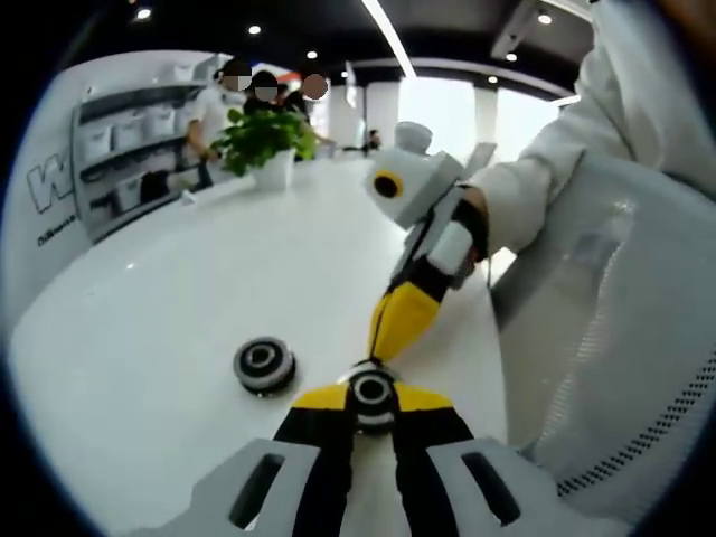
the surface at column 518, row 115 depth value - 3.334 m
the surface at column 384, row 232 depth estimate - 0.369 m
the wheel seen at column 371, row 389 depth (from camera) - 0.126 m
